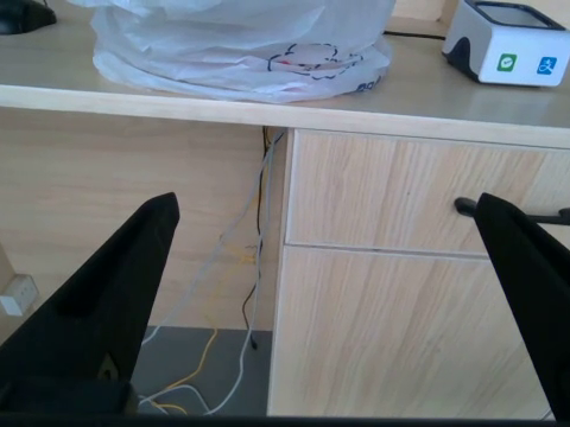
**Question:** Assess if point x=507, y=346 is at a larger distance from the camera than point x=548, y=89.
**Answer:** yes

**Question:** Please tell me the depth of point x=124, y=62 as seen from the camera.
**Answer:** It's roughly 31 centimeters from the lens.

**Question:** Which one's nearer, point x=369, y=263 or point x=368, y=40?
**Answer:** Point x=368, y=40 is closer to the camera.

